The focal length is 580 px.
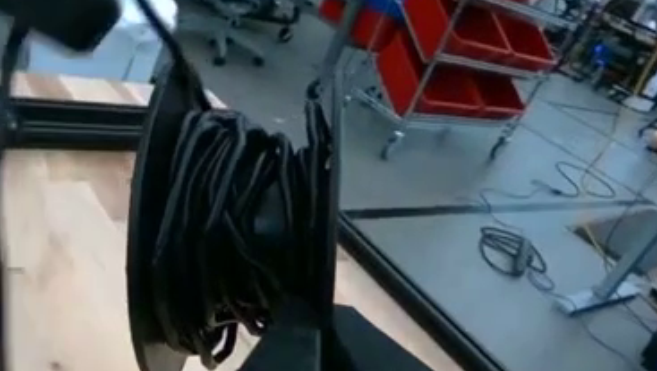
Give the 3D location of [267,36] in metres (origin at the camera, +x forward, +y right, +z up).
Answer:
(4.374, -0.469, 1.103)

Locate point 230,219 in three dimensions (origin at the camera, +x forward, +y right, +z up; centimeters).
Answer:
(11.8, -2.1, -0.7)

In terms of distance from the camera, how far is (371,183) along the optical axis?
2.858m

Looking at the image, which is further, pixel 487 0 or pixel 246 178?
pixel 487 0

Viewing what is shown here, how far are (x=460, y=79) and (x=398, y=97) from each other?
0.429 m

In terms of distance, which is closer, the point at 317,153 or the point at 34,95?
the point at 317,153

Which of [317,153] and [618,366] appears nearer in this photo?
[317,153]

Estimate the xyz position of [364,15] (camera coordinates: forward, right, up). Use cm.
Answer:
(352.1, 19.6, 99.6)

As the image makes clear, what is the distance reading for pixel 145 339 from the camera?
0.115 metres

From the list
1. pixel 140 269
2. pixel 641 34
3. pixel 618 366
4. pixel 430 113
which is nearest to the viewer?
pixel 140 269

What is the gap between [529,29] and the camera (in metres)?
3.657

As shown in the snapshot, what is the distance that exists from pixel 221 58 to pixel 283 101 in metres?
0.512

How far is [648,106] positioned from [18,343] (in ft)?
19.477

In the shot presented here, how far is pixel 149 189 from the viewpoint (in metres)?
0.117

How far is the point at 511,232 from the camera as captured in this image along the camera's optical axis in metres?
3.032

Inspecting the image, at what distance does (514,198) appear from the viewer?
11.508ft

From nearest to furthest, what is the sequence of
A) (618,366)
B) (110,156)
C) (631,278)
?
(110,156) → (618,366) → (631,278)

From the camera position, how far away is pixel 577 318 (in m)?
2.510

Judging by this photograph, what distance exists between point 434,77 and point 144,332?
3252 mm

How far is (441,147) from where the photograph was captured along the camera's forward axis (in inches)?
149.27

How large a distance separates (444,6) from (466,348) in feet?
9.161

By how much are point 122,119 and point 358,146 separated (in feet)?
8.713

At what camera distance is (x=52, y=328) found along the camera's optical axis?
0.361 metres
